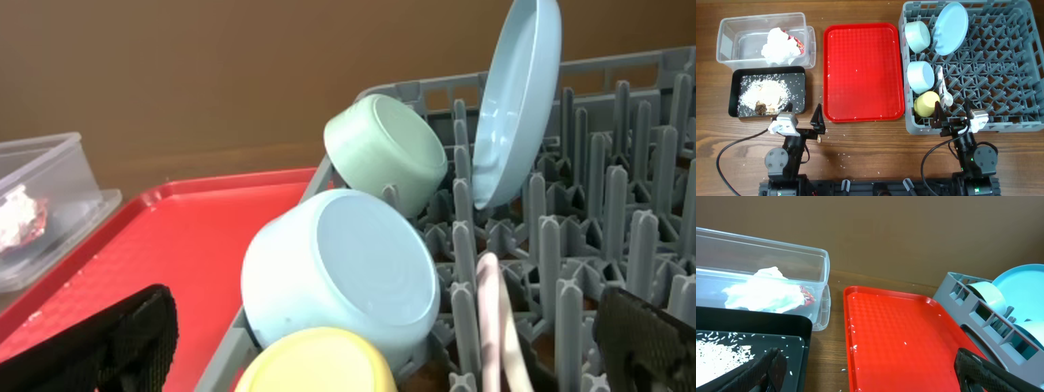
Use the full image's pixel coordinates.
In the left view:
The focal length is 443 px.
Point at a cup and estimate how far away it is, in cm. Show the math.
Position in the image: (316, 362)
Edge pixels: (254, 359), (385, 359)
Size in pixels = 385 - 254 = 131 px
True size ~ 4.9 cm
Depth = focal length * true size / size in pixels = 443 * 4.9 / 131 = 16.6 cm
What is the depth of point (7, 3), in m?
0.658
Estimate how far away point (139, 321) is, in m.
0.081
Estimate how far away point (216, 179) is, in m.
0.575
